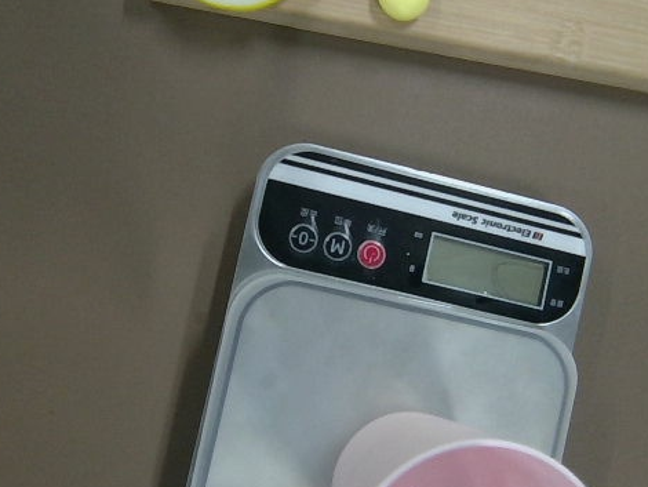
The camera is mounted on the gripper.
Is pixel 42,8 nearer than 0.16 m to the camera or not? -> No
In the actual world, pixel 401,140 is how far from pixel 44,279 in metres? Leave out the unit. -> 0.166
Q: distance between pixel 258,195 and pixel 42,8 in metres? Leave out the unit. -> 0.123
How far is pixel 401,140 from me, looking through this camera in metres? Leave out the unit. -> 0.290
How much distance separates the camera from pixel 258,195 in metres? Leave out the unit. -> 0.261
